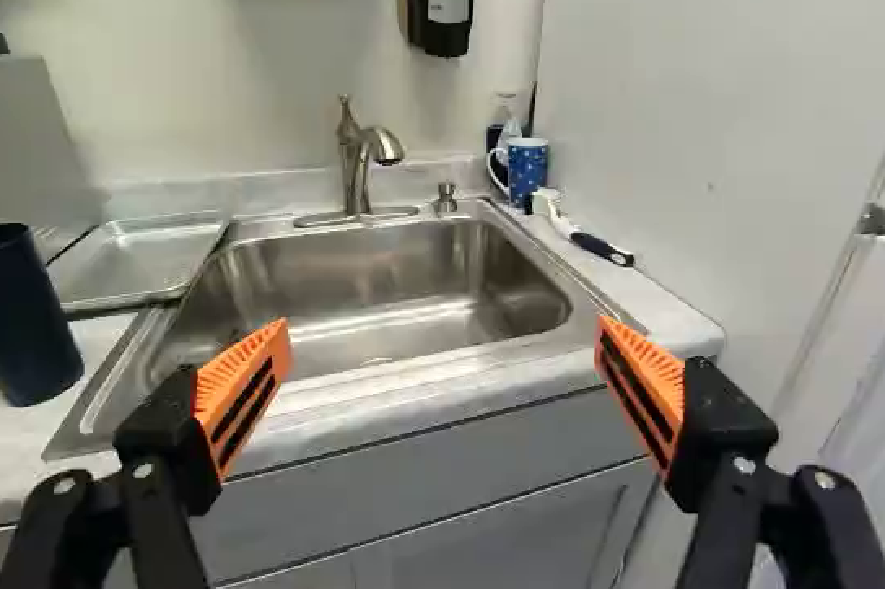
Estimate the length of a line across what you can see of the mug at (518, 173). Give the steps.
Actual span: about 14.9 cm
Edges: (518, 137), (518, 207)
Span in the image = 207 - 137 = 70 px
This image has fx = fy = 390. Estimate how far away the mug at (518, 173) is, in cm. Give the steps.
Distance from the camera = focal length * actual span / span in the image = 390 * 14.9 / 70 = 83.0 cm
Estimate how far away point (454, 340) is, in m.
0.781
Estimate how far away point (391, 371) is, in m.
0.425
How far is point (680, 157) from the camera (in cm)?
51.7
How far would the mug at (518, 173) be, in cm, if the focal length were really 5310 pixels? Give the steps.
Distance from the camera = focal length * actual span / span in the image = 5310 * 14.9 / 70 = 1130.3 cm
